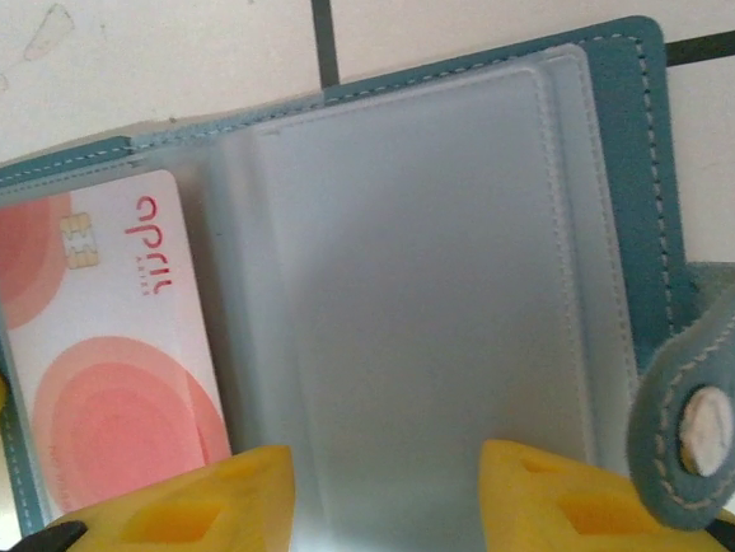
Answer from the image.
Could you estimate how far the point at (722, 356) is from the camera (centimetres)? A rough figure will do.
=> 6
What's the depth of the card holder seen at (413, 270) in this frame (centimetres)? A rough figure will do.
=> 9
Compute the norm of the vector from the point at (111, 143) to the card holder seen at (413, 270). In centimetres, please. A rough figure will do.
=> 7
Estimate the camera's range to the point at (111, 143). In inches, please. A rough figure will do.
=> 4
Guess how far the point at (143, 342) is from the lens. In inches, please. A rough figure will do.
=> 4
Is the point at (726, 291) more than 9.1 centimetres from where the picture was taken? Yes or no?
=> No
